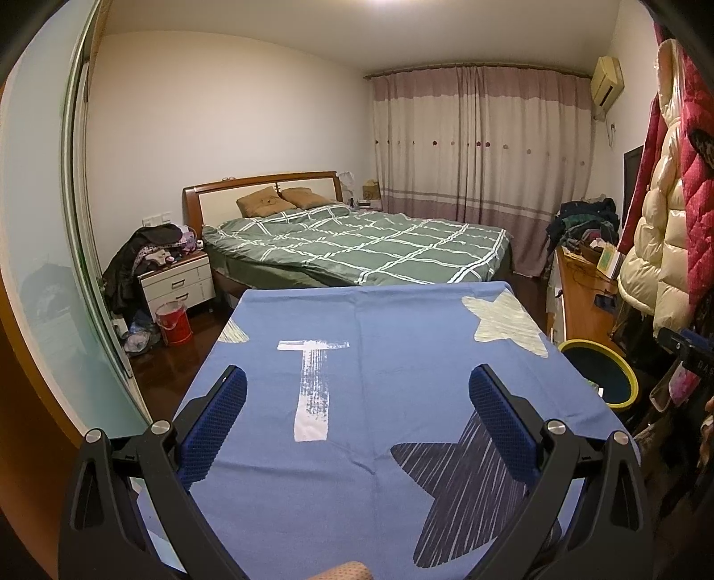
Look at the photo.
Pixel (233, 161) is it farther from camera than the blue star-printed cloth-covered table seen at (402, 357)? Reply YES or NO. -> YES
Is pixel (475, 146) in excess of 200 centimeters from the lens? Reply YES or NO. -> YES
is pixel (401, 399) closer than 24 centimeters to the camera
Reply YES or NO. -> NO
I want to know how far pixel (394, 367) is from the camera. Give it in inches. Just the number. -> 15.5
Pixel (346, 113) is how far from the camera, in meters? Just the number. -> 3.037
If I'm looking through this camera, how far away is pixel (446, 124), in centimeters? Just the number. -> 272.3
